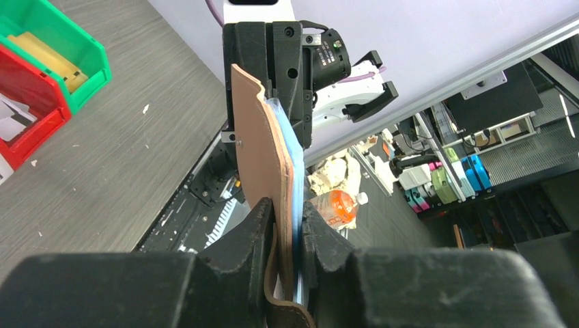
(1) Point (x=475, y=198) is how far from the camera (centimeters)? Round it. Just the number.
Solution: 452
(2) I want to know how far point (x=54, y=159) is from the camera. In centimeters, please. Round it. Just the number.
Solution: 45
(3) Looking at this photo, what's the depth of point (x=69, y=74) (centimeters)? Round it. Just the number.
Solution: 51
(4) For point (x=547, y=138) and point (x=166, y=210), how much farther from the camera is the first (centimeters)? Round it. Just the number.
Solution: 358
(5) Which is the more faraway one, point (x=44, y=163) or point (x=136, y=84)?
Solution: point (x=136, y=84)
